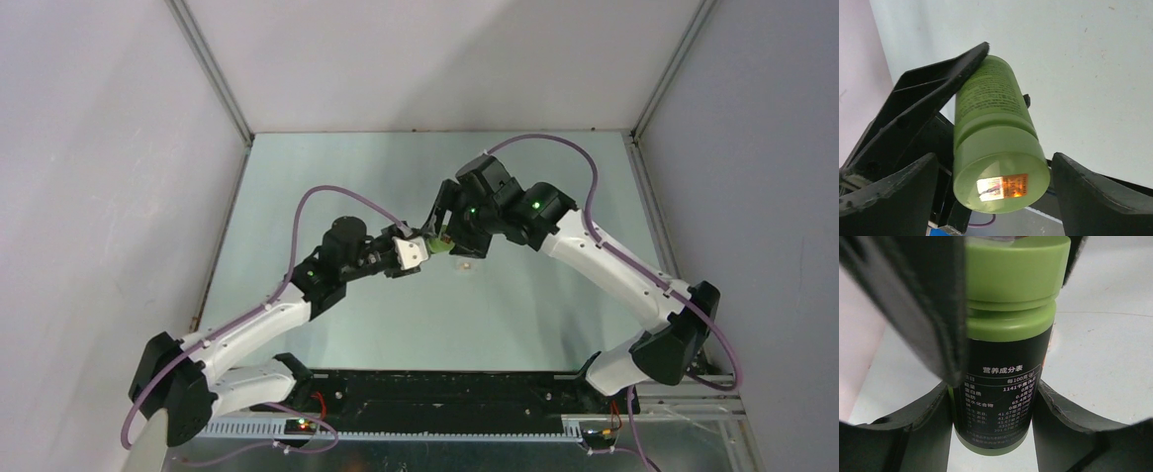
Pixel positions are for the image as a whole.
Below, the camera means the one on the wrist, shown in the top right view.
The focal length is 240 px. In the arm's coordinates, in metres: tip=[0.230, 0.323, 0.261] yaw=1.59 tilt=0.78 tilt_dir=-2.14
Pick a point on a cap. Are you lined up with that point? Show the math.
Cap: pixel (1025, 163)
Spot straight below the gripper: (1111, 77)
Gap right in the picture ≈ 0.031 m (as if seen from straight overhead; perspective puts the point's pixel left of the landing spot)
Gap up in the picture ≈ 0.019 m (as if seen from straight overhead; perspective puts the point's pixel below the landing spot)
Picture right, in the arm's axes = (cos(yaw), sin(yaw)) = (cos(1.59), sin(1.59)) = (-0.019, 1.000)
Picture up, in the arm's axes = (-sin(yaw), cos(yaw)) = (-1.000, -0.019)
Move = gap right × picture right + gap up × picture up = 0.031 × (-0.019, 1.000) + 0.019 × (-1.000, -0.019) = (-0.020, 0.031) m
New position = tip + move = (0.230, 0.323) + (-0.020, 0.031) = (0.210, 0.354) m
Distance to move = √((-0.020)² + 0.031²) = 0.037 m
Lined up (within 0.02 m)? 0.037 ≥ 0.02, so no
